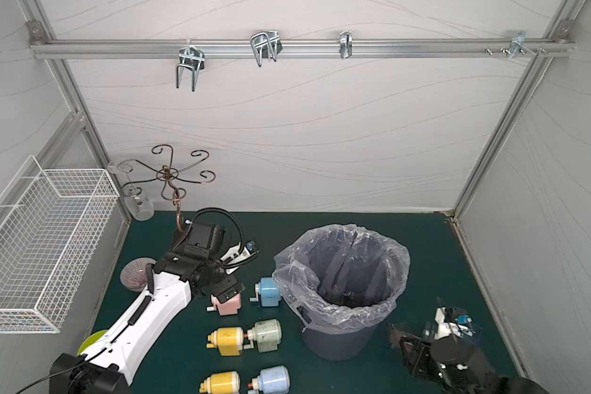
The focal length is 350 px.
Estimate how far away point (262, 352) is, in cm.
90.3
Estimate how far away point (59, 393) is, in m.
0.426
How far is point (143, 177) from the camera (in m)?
0.904
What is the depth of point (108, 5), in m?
0.779
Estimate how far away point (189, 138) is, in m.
1.042
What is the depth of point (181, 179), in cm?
87.9
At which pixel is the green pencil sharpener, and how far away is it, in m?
(267, 334), 0.859 m
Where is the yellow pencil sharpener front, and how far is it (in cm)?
(224, 387), 77.4 cm
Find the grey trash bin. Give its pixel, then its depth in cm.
(346, 346), 90.0 cm
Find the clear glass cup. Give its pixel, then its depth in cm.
(136, 202), 99.2 cm
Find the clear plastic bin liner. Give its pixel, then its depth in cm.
(334, 277), 87.6 cm
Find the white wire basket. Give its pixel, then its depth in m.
(22, 269), 0.696 m
